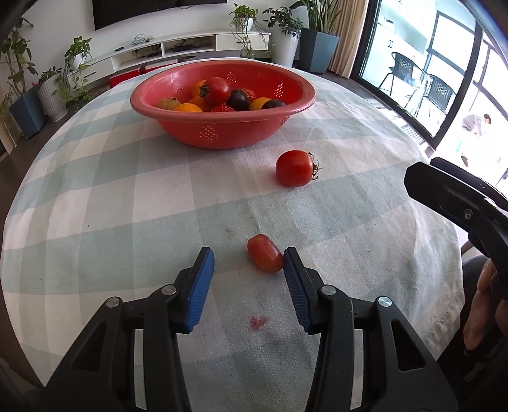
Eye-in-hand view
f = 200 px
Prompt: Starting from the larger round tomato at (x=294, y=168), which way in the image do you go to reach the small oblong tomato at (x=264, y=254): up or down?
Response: down

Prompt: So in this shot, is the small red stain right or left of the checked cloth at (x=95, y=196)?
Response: right

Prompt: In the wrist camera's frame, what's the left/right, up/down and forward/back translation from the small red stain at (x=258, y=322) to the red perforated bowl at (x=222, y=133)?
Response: left 1.1 inches, up 5.4 inches and forward 2.0 inches

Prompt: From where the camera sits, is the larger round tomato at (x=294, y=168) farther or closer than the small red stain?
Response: farther

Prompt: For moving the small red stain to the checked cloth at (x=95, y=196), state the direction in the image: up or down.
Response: up

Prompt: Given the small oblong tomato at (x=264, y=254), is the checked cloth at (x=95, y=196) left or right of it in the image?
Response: left

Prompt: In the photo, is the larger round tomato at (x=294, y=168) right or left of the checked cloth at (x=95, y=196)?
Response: right

